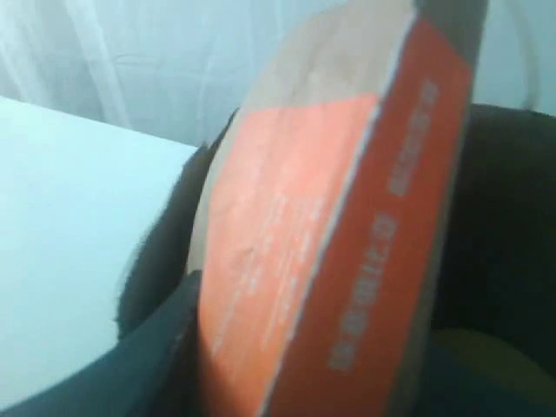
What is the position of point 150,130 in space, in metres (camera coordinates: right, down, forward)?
(-0.242, -0.113, 0.823)

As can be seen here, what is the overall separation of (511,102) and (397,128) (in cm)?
52.5

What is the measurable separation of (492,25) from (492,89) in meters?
0.074

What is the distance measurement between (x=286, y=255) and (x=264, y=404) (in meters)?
0.021

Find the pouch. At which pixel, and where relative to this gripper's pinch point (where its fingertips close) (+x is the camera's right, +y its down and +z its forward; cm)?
[330,227], offset (0.8, -2.7, -6.0)

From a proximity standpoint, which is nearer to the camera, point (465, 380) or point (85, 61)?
point (465, 380)

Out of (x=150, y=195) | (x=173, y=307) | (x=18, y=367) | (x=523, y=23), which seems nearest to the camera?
(x=173, y=307)

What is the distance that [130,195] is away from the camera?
0.571 metres

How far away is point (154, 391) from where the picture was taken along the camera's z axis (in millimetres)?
64

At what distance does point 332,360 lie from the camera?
0.060 metres

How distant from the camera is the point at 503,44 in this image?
476mm

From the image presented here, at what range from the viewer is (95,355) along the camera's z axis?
0.402 m

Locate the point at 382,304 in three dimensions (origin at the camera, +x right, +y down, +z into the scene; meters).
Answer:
(0.015, 0.016, 0.062)

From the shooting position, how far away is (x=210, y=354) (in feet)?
0.251

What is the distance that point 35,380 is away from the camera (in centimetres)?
38.3

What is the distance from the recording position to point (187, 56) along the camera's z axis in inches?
26.70

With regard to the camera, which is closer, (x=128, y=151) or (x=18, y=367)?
(x=18, y=367)
